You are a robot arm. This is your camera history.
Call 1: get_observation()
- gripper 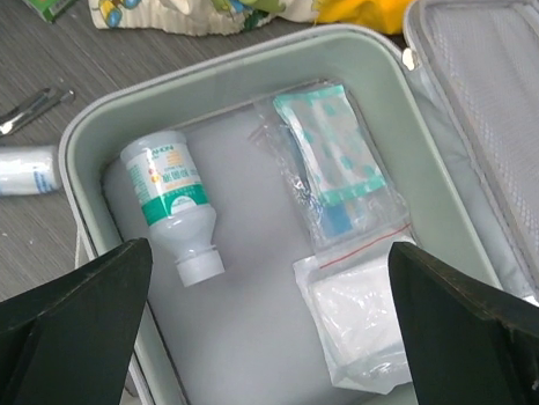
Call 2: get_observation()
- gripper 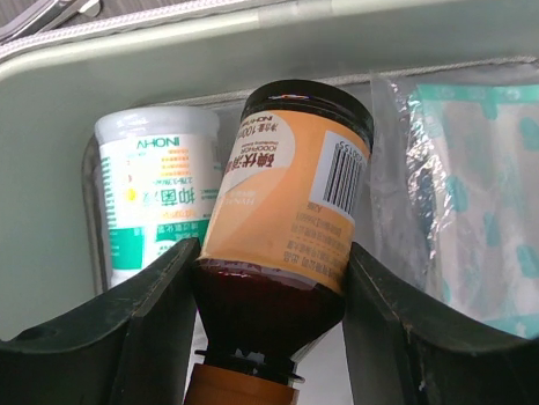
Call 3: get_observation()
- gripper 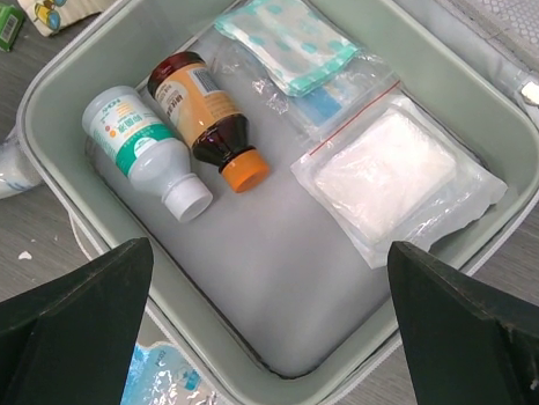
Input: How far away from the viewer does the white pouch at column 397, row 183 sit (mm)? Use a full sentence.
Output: The depth of the white pouch at column 397, row 183 is 294 millimetres.
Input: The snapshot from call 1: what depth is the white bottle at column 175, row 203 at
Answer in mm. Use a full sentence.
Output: The depth of the white bottle at column 175, row 203 is 287 millimetres.
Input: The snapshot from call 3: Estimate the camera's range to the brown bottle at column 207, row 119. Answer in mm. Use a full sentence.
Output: The distance from the camera to the brown bottle at column 207, row 119 comes out to 293 millimetres.
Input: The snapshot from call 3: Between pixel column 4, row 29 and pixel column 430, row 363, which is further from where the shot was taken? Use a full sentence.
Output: Measured from the camera, the farther of pixel column 430, row 363 and pixel column 4, row 29 is pixel column 4, row 29.
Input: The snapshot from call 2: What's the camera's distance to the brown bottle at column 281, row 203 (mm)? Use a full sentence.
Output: Along the camera's viewing axis, the brown bottle at column 281, row 203 is 121 millimetres out.
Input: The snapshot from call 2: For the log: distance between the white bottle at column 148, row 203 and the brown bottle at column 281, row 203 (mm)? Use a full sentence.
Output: The distance from the white bottle at column 148, row 203 to the brown bottle at column 281, row 203 is 54 millimetres.
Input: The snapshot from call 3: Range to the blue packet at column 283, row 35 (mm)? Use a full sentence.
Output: Measured from the camera, the blue packet at column 283, row 35 is 321 millimetres away.
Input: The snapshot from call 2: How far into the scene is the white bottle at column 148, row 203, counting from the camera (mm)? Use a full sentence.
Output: The distance from the camera to the white bottle at column 148, row 203 comes out to 152 millimetres.
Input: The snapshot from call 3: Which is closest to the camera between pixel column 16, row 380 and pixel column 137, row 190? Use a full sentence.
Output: Depth-wise, of pixel column 16, row 380 and pixel column 137, row 190, the nearer is pixel column 16, row 380.
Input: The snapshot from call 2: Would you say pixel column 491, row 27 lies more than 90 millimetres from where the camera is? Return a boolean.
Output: True
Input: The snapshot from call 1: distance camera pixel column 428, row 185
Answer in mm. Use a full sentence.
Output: The distance between the lens and pixel column 428, row 185 is 312 millimetres.
